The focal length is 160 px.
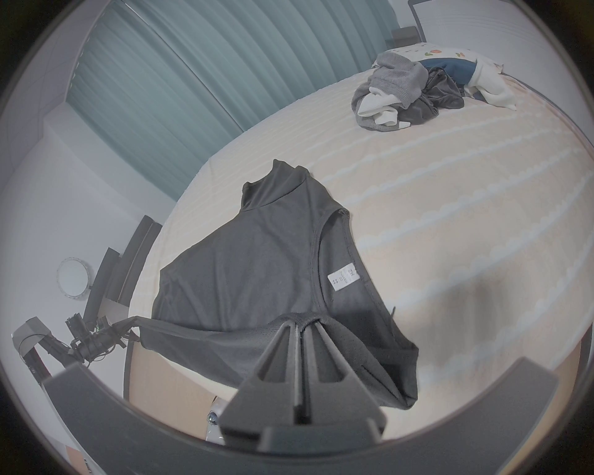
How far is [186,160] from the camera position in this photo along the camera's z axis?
1.569 m

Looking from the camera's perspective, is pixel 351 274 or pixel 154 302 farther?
pixel 154 302

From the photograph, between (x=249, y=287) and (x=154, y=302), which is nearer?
(x=249, y=287)

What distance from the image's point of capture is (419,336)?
0.110 meters

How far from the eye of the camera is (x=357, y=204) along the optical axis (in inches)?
8.76

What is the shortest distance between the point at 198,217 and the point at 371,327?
617 mm

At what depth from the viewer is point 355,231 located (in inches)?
8.02

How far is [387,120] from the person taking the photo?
0.833 feet

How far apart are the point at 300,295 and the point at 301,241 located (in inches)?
3.05

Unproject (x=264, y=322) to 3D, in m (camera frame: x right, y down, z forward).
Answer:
(-0.042, 0.112, 0.197)

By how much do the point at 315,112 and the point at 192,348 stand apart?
32.29 inches

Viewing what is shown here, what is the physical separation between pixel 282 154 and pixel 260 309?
42.4cm

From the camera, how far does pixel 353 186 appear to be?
0.800 ft

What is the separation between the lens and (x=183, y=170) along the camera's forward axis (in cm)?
168.1

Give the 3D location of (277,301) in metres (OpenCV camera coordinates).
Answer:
(-0.024, 0.084, 0.201)

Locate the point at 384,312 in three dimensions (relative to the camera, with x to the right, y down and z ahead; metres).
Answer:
(0.086, 0.073, 0.136)

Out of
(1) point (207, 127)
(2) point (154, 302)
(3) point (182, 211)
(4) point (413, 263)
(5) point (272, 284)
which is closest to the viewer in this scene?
(4) point (413, 263)

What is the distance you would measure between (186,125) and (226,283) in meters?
1.825

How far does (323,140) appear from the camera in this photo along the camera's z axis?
1.228 ft

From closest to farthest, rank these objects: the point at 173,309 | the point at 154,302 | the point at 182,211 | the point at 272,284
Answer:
the point at 272,284, the point at 173,309, the point at 154,302, the point at 182,211

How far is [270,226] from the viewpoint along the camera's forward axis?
286 millimetres

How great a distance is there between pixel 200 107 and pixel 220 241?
158.1cm
